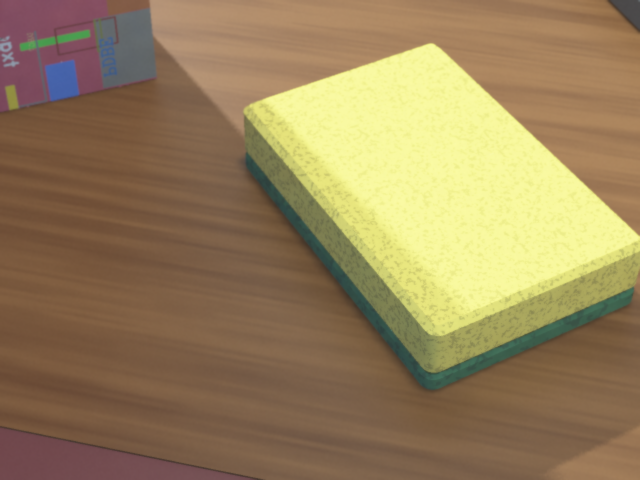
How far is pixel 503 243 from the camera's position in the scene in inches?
14.48

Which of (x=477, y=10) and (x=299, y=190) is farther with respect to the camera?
(x=477, y=10)

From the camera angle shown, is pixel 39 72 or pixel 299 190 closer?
pixel 299 190

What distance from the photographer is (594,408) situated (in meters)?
0.357

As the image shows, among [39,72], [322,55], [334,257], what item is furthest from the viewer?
[322,55]

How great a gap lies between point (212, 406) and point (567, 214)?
11.2cm

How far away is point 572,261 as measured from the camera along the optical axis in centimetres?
36.3

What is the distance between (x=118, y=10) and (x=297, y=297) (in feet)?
0.390

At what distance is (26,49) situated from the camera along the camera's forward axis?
1.422 feet

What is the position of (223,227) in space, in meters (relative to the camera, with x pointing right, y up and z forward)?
(-0.029, 0.004, 0.407)

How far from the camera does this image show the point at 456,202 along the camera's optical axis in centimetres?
38.0

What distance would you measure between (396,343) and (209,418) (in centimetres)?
5.5

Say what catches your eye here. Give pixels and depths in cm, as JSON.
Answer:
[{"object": "sponge", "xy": [439, 213], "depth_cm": 37.6}]

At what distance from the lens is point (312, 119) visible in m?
0.406

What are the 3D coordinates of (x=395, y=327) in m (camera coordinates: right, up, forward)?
(0.020, -0.024, 0.363)

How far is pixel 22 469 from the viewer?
1.124 feet

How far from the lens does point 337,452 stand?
346 mm

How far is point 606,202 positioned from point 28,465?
0.627ft
